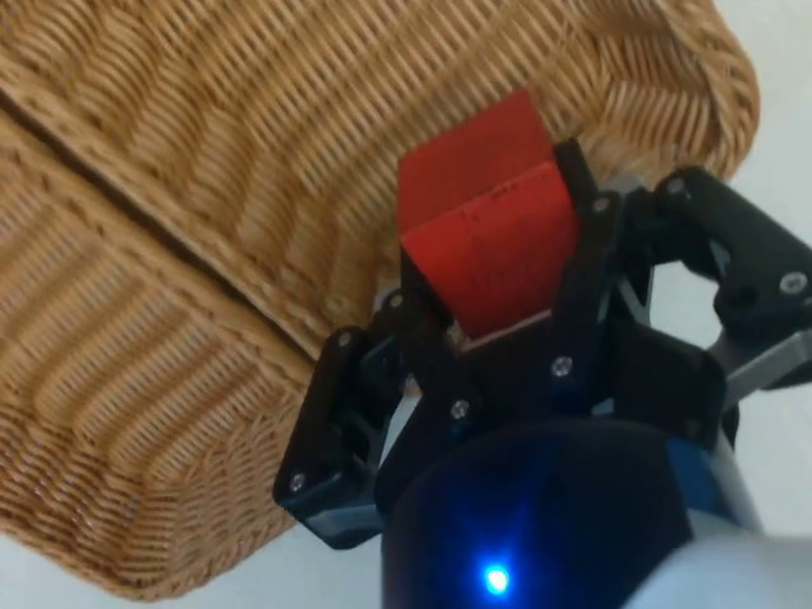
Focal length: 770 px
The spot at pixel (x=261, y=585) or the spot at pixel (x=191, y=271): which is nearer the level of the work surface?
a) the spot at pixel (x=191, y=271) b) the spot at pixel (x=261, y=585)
b)
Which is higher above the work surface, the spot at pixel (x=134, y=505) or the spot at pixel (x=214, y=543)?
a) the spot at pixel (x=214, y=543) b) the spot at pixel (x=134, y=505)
a)
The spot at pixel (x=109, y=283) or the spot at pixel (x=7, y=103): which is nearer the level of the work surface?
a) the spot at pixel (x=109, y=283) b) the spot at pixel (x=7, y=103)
a)
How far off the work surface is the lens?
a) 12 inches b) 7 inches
a)
